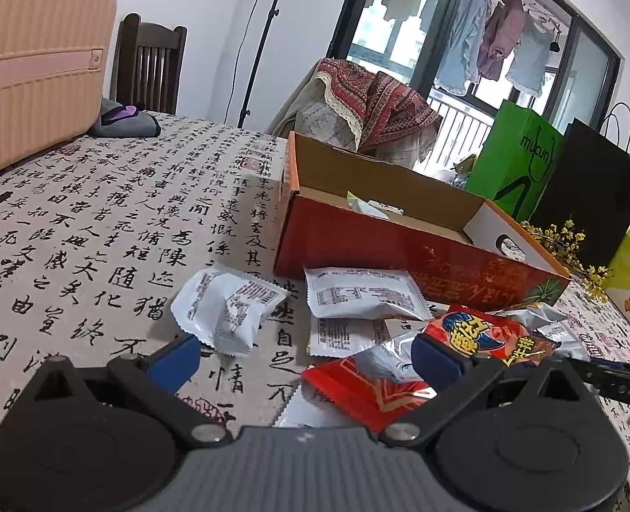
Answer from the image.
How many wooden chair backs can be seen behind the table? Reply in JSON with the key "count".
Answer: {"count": 1}
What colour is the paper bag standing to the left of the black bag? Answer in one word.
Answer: Green
If I'm looking through this camera, how far away is pixel column 366, row 13?
Answer: 218.4 centimetres
Does the gap between the lens and the red packet at column 367, row 390 exceed 10 centimetres?
Answer: Yes
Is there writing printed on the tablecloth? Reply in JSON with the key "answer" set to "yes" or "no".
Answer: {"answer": "yes"}
Give the depth of the dark chair at column 150, row 66 relative to the camera.
Answer: 76.9 centimetres
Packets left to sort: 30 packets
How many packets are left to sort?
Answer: There are 30 packets left to sort.
Give the depth of the colourful bag at column 483, row 332 relative to the camera.
Answer: 20.8 centimetres
